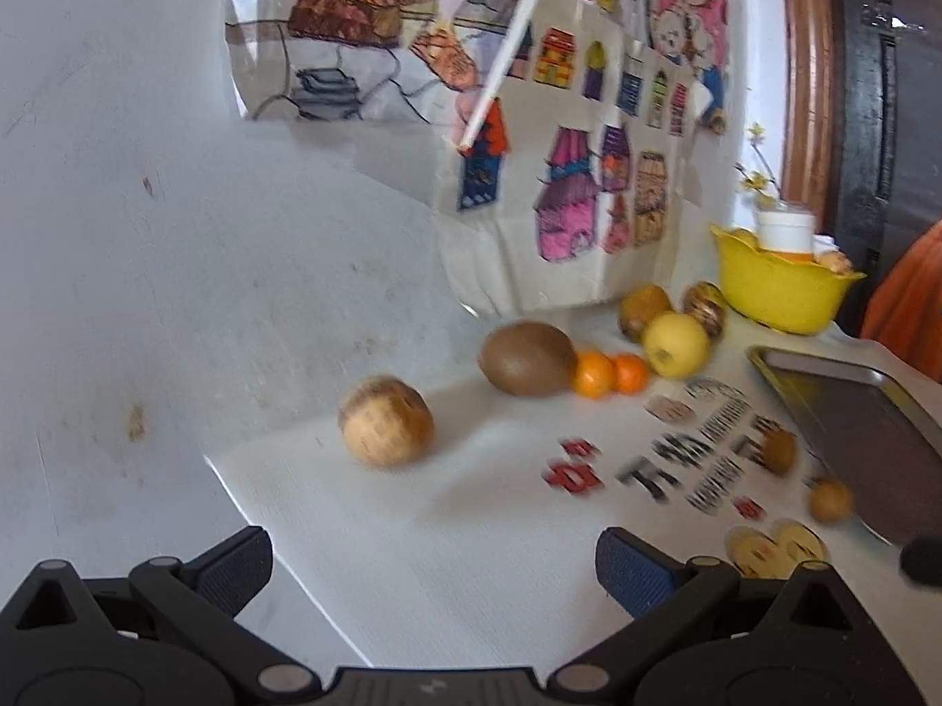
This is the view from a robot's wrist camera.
Prompt: 6 inches wide hole, the kiwi @ (525,358) pass or not
[A] No [B] Yes
Response: B

Prompt: What's farther from the viewpoint: the yellow bowl @ (788,296) or the kiwi @ (525,358)?
[A] the yellow bowl [B] the kiwi
Response: A

Prompt: In this picture, how far from the camera is the metal tray @ (837,423)?
[A] 28.8 inches [B] 6.0 inches [C] 2.7 inches [D] 13.1 inches
Response: D

